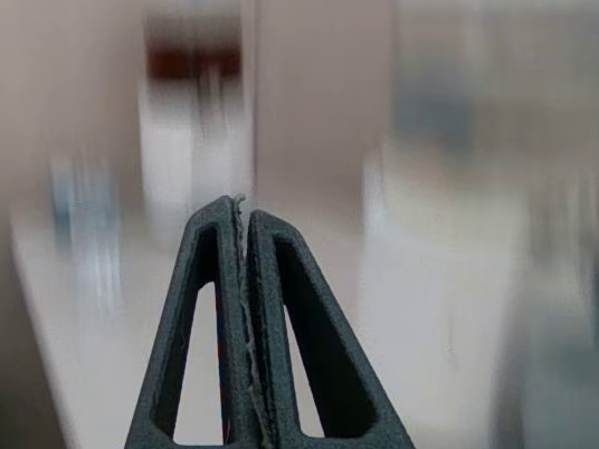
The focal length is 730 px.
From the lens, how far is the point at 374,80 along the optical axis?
1.852 m

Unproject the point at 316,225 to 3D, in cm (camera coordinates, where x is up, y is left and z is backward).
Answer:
(0.0, -2.5, -131.8)

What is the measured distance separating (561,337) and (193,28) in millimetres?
935

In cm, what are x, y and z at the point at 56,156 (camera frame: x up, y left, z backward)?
(15.1, 53.2, -154.5)

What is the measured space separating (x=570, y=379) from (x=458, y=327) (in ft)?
0.303

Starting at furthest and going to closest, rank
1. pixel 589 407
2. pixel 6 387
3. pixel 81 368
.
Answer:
pixel 6 387, pixel 81 368, pixel 589 407

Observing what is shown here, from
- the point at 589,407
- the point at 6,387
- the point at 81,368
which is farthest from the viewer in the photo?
the point at 6,387

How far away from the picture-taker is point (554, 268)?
0.640 meters

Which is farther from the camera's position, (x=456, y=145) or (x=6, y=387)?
(x=6, y=387)

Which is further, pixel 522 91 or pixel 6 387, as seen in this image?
pixel 6 387

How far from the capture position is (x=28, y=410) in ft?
5.163

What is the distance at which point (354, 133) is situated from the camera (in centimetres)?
187.3

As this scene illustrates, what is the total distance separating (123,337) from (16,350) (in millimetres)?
840

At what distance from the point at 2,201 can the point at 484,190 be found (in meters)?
1.185

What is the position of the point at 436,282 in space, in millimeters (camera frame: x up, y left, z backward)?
(-49, -113, -650)

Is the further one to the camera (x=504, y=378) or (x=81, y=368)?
(x=81, y=368)

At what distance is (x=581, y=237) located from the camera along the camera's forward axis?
1.982 feet

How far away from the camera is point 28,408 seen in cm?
157.2

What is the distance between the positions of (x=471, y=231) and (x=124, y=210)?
106.4cm

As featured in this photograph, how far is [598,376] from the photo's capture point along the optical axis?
60.0cm

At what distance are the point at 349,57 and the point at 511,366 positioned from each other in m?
1.265

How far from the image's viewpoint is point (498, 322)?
25.45 inches

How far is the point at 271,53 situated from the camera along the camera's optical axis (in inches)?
67.37
